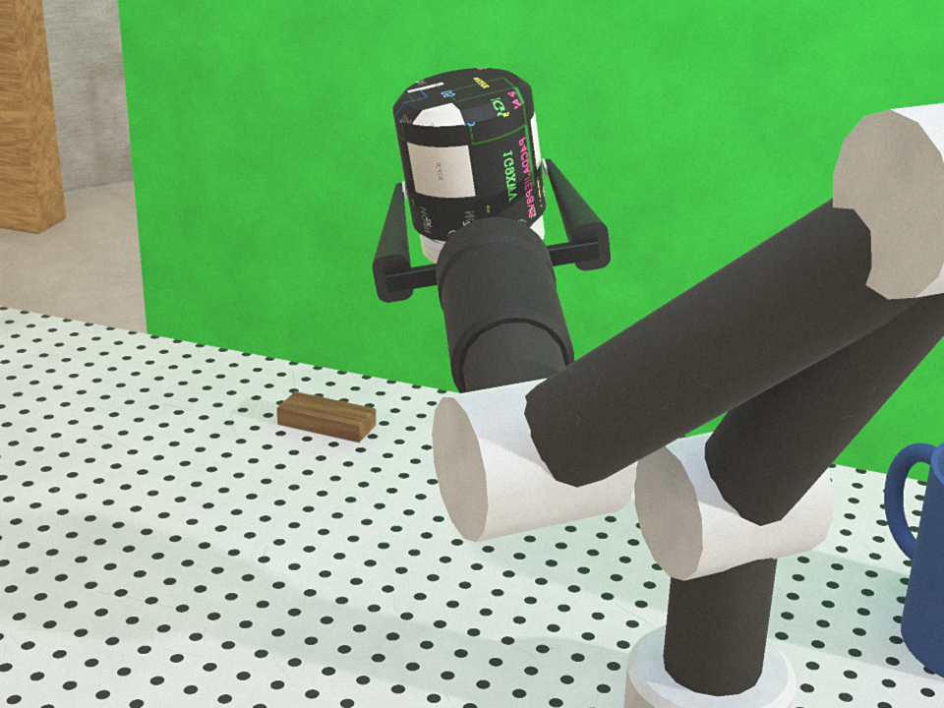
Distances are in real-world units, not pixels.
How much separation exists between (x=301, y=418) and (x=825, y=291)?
498 mm

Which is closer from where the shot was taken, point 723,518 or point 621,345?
point 621,345

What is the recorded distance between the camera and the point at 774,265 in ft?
1.55

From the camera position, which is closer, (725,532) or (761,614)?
(725,532)

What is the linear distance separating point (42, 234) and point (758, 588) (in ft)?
8.68

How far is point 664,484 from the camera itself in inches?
23.68

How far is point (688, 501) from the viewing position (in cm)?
58.4

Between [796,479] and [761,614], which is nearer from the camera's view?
[796,479]

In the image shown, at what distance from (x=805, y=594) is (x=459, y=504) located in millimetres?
274

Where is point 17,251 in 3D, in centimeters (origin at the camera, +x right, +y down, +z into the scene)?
(-92.4, -20.9, 294.5)

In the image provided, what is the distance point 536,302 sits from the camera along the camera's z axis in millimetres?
633

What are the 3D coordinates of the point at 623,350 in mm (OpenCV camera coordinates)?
(54, -1, 517)

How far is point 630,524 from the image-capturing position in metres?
0.82

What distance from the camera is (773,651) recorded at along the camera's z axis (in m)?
0.66

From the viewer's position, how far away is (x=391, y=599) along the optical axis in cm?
75.1

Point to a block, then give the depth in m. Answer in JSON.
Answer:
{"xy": [326, 416], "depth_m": 0.898}

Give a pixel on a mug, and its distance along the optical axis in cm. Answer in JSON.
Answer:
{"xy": [927, 553], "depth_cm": 69.5}

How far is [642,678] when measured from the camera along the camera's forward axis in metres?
0.64

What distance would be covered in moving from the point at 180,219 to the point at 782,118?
1.771 ft
